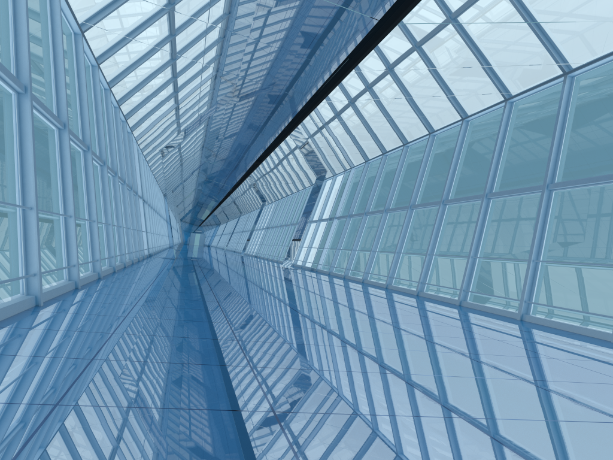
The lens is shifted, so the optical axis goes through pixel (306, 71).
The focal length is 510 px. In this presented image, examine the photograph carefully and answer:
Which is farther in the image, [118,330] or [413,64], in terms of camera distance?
[413,64]

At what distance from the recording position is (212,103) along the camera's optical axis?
12.3m

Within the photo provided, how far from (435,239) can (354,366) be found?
9.45 meters

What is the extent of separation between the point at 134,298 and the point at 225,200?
2975cm

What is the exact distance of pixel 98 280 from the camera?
857 centimetres

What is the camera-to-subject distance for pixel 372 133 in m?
14.4

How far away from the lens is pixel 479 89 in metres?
10.5

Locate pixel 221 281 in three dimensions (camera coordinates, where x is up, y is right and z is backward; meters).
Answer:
(-4.41, -1.79, -10.66)

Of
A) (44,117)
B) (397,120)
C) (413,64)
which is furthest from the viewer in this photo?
(397,120)

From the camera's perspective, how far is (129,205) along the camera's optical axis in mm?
15688

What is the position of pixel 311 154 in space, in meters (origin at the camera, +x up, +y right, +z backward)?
(-2.78, 0.17, -17.17)

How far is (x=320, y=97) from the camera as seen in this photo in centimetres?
1026

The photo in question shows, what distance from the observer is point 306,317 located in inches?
244

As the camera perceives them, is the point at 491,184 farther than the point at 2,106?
No

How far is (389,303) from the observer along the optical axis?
9.17 m

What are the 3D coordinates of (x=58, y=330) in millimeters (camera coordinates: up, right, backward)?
(-2048, -1968, -4020)

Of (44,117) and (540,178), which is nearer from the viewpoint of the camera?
(44,117)

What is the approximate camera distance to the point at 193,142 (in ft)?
58.2

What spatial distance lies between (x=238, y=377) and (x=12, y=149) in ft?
76.5

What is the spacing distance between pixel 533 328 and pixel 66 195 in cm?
698

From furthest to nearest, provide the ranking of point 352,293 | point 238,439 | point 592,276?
point 592,276 > point 352,293 > point 238,439

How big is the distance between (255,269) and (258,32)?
1246 centimetres

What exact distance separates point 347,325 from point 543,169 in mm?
40141
